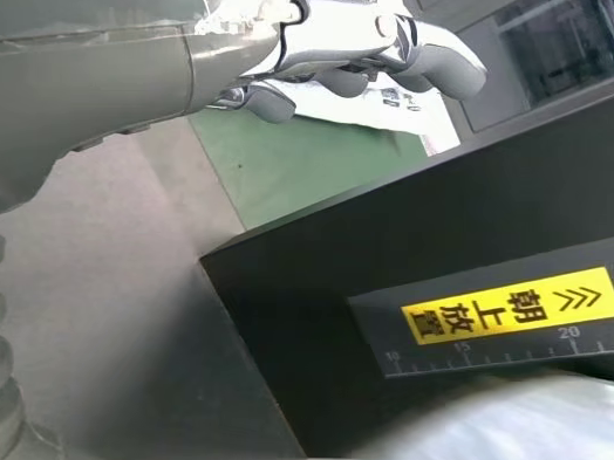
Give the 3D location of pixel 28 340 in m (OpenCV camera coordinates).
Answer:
(-0.108, 0.043, 0.206)

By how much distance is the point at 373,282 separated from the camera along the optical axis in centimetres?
21.8

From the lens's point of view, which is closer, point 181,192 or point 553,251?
point 553,251

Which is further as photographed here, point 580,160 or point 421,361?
point 421,361

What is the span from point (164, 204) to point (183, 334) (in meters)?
0.068

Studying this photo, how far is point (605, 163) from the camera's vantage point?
0.150 m

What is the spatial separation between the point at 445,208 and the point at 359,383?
10.4 centimetres

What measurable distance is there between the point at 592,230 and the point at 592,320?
0.034m

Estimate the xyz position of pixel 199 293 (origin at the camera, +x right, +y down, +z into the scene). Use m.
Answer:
(-0.055, 0.033, 0.271)

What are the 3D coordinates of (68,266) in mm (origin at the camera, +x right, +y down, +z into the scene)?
(-102, 15, 224)

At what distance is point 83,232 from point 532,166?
0.190 meters

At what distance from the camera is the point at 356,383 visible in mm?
245

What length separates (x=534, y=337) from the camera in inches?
7.22

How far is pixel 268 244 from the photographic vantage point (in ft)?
0.802

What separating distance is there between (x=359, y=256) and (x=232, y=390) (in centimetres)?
10.7

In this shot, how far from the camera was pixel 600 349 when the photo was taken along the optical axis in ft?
0.560

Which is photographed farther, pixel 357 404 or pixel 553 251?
pixel 357 404

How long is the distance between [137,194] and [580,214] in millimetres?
201

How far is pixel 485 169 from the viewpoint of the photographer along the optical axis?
17.2 cm

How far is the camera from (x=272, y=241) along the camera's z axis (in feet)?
0.797

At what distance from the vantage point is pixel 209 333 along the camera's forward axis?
0.267 metres
